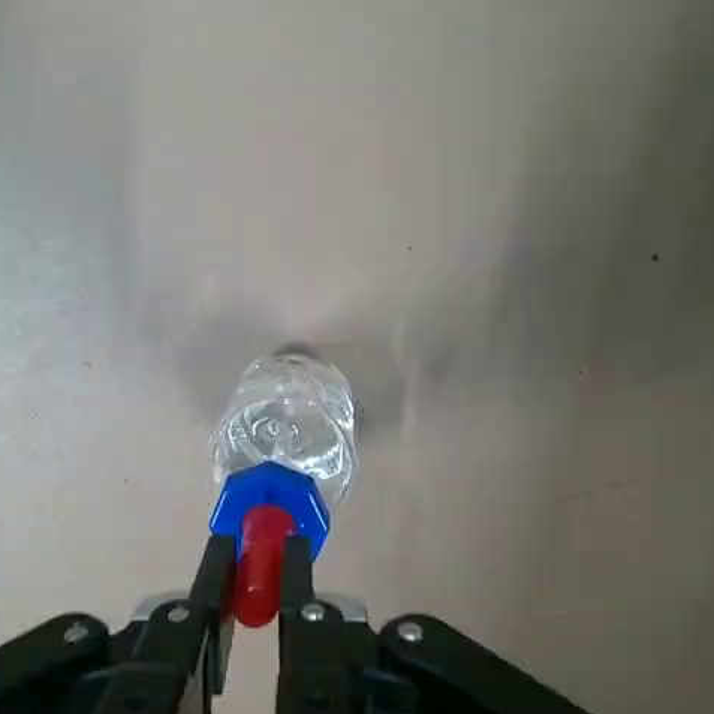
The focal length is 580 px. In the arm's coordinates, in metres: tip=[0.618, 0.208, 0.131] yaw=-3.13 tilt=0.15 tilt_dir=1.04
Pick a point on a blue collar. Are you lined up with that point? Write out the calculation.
Blue collar: at (271, 493)
Where the gripper would land: (262, 564)
Error right in the picture ~ 0.000 m
Error up in the picture ~ 0.011 m
Picture right, in the arm's axes = (cos(yaw), sin(yaw)) = (cos(-3.13), sin(-3.13)) = (-1.000, -0.012)
Picture up, in the arm's axes = (-sin(yaw), cos(yaw)) = (0.012, -1.000)
Move = error right * picture right + error up * picture up = 0.000 * (-1.000, -0.012) + 0.011 * (0.012, -1.000) = (0.000, -0.011) m
Goal = tip + move = (0.618, 0.208) + (0.000, -0.011) = (0.618, 0.197) m
Distance to move = sqrt(0.000**2 + (-0.011)**2) = 0.011 m
Lined up (within 0.02 m)? 0.011 < 0.02, so yes
